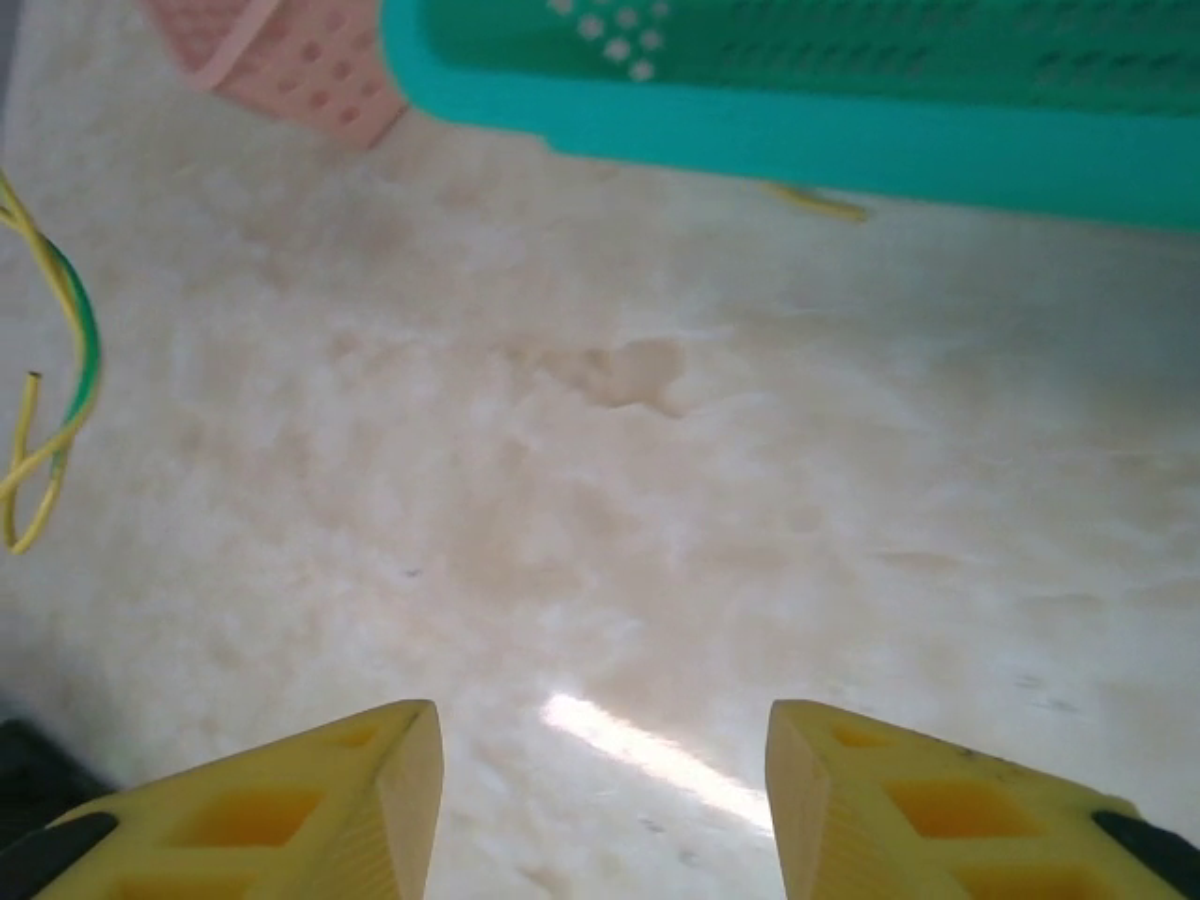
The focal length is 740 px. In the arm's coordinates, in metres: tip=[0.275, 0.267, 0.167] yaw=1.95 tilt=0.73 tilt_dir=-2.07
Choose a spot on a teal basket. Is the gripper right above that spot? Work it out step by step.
Teal basket: at (1090, 126)
Spot straight below the gripper: (851, 609)
Offset right in the image ≈ 0.059 m
Offset up in the image ≈ 0.088 m
Image right, in the arm's axes = (cos(yaw), sin(yaw)) = (cos(1.95), sin(1.95)) = (-0.370, 0.929)
Image up, in the arm's axes = (-sin(yaw), cos(yaw)) = (-0.929, -0.370)
Move = offset right × image right + offset up × image up = 0.059 × (-0.370, 0.929) + 0.088 × (-0.929, -0.370) = (-0.104, 0.022) m
Goal = tip + move = (0.275, 0.267) + (-0.104, 0.022) = (0.171, 0.289) m
Length of the move = √((-0.104)² + 0.022²) = 0.106 m
Lined up (within 0.02 m)? 0.106 ≥ 0.02, so no
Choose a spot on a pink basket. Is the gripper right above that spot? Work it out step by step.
Pink basket: at (297, 60)
Spot straight below the gripper: (851, 609)
Offset right in the image ≈ -0.178 m
Offset up in the image ≈ 0.199 m
Image right, in the arm's axes = (cos(yaw), sin(yaw)) = (cos(1.95), sin(1.95)) = (-0.370, 0.929)
Image up, in the arm's axes = (-sin(yaw), cos(yaw)) = (-0.929, -0.370)
Move = offset right × image right + offset up × image up = -0.178 × (-0.370, 0.929) + 0.199 × (-0.929, -0.370) = (-0.119, -0.239) m
Goal = tip + move = (0.275, 0.267) + (-0.119, -0.239) = (0.156, 0.028) m
Length of the move = √((-0.119)² + (-0.239)²) = 0.267 m
Lined up (within 0.02 m)? 0.267 ≥ 0.02, so no
